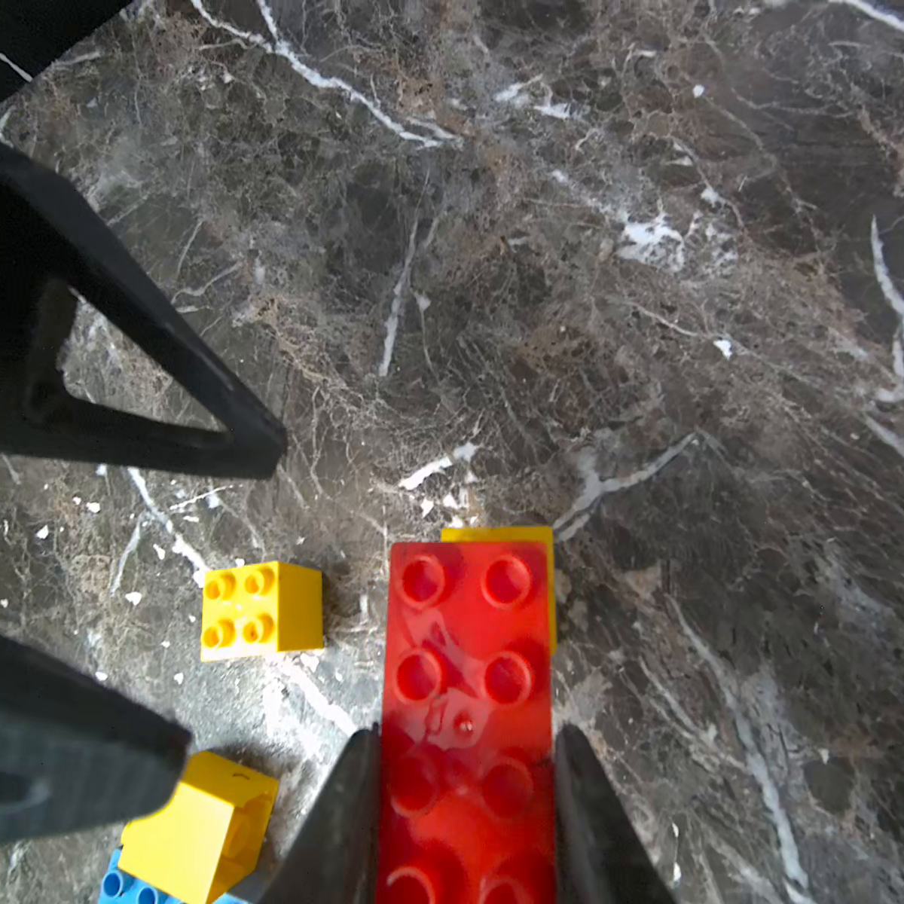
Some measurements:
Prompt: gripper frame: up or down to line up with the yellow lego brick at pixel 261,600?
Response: down

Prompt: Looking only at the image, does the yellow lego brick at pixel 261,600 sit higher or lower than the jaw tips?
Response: higher

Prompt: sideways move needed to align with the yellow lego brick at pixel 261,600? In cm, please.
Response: left 7.6 cm

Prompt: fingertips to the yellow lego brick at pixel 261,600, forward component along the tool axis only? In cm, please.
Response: 8.7 cm

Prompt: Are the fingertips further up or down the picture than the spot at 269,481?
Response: down

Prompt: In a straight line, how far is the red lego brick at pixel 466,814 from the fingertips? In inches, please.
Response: 0.4 in

